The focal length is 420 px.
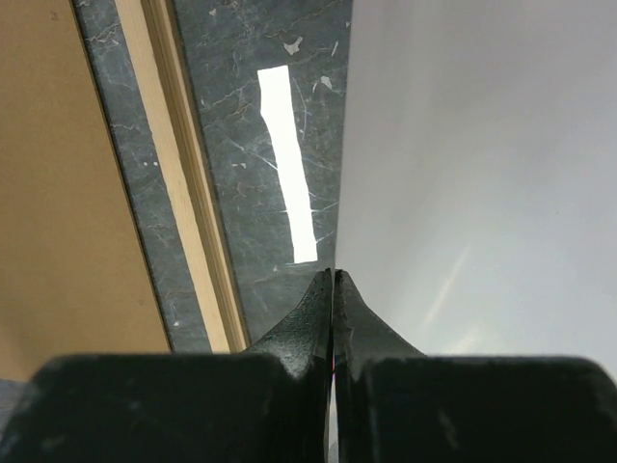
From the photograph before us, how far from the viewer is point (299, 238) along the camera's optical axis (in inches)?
10.80

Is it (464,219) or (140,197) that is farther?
(140,197)

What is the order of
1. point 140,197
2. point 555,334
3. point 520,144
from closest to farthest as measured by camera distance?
point 520,144, point 555,334, point 140,197

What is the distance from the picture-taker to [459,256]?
9.90 inches

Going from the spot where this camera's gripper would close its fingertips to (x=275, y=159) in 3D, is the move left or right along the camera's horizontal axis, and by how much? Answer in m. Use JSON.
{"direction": "left", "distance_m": 0.029}

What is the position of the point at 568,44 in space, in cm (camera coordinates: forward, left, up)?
(18.9, -12.4, 8.9)

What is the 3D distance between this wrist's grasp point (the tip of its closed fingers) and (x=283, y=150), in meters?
0.122

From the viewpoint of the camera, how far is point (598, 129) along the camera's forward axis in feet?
0.661

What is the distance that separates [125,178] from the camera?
288mm

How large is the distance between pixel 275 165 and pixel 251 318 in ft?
0.406

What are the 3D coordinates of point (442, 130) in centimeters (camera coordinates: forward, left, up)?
(22.2, -7.3, 5.5)

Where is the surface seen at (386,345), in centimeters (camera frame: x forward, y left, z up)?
(8.1, -1.5, -2.2)

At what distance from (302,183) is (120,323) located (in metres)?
0.206

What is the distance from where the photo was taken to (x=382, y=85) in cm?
22.0

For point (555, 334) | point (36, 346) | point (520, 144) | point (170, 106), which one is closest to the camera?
point (520, 144)

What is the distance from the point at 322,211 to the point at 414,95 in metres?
0.088

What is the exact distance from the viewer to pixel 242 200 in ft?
0.893

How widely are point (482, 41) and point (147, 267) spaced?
26.5cm

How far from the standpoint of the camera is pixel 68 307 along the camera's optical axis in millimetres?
359

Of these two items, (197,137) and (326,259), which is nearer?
(197,137)

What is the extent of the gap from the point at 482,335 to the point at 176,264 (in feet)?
0.724

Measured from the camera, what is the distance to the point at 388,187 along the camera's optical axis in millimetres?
244

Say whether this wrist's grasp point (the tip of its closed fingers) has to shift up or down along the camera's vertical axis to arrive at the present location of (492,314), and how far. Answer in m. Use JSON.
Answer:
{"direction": "down", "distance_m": 0.037}

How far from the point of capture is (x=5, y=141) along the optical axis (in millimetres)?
298

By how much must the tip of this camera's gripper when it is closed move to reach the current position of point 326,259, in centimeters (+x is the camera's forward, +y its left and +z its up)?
(12.8, -0.3, -0.2)

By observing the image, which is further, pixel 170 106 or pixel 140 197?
pixel 140 197
